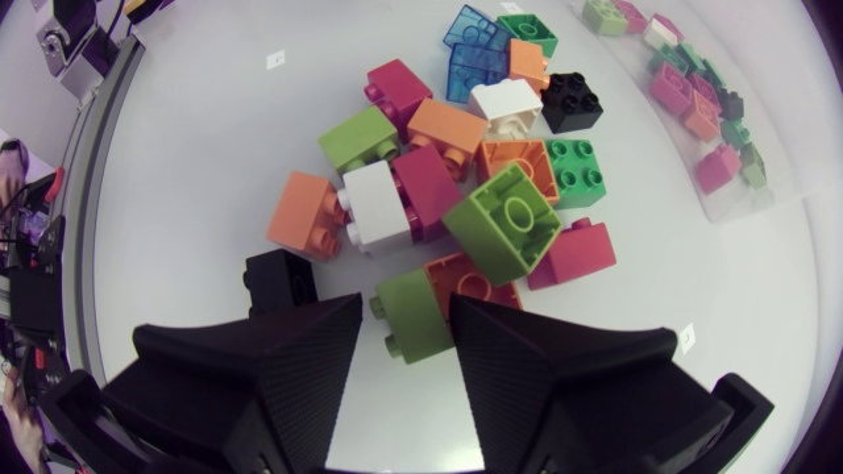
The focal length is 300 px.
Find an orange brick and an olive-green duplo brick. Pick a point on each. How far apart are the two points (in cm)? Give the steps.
Orange brick: at (308, 217), depth ≈ 11.6 cm
Olive-green duplo brick: at (405, 303), depth ≈ 10.5 cm
Offset across the image ≈ 4.9 cm
Depth offset = 11.6 - 10.5 = 1.1 cm
Straight-line distance = sqrt(offset across the image^2 + depth offset^2) = sqrt(4.9^2 + 1.1^2) = 5.0 cm
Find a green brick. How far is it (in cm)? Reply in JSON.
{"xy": [505, 224], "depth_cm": 9.7}
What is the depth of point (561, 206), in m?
0.138
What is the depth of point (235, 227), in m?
0.150
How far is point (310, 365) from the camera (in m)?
0.069
